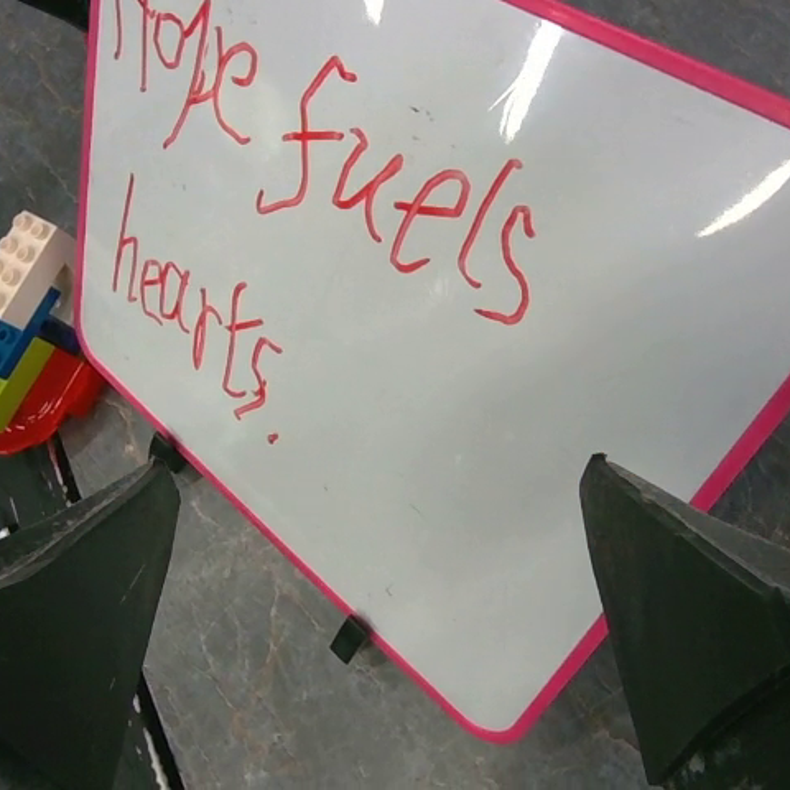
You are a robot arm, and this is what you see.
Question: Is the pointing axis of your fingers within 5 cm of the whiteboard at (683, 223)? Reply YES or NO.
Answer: NO

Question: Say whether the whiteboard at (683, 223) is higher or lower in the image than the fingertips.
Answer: higher

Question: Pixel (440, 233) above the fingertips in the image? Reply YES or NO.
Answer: YES

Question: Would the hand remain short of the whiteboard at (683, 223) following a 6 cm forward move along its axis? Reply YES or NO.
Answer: YES

